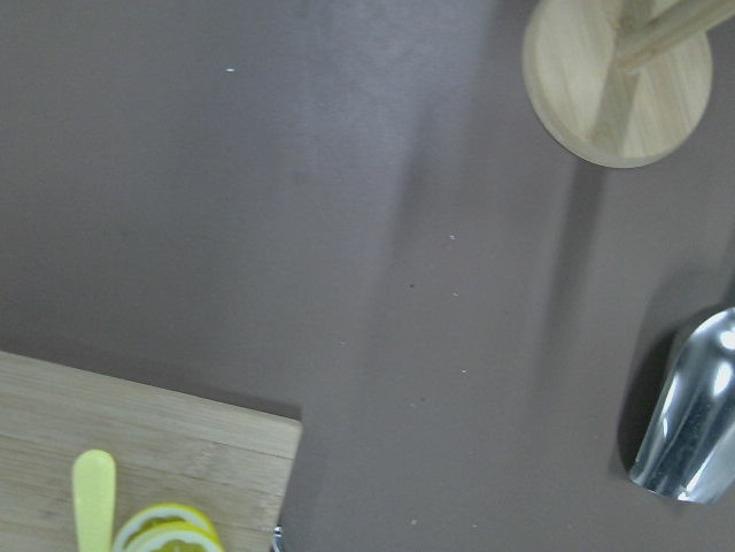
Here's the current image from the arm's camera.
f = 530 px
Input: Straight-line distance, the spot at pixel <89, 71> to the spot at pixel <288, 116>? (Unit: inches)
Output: 4.9 inches.
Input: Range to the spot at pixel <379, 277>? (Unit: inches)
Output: 13.9 inches.
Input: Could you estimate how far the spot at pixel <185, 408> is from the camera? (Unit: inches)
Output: 12.3 inches.
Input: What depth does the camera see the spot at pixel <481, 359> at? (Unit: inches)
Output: 14.3 inches.
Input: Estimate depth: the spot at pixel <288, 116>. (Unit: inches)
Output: 13.7 inches.
